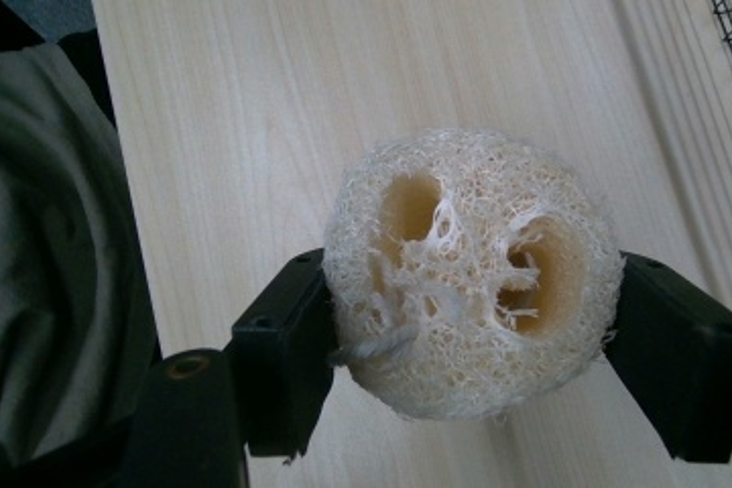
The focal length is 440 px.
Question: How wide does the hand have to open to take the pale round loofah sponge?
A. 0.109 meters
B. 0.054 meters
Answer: B. 0.054 meters

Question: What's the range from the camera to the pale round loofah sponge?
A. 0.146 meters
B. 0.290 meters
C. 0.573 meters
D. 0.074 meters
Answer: D. 0.074 meters

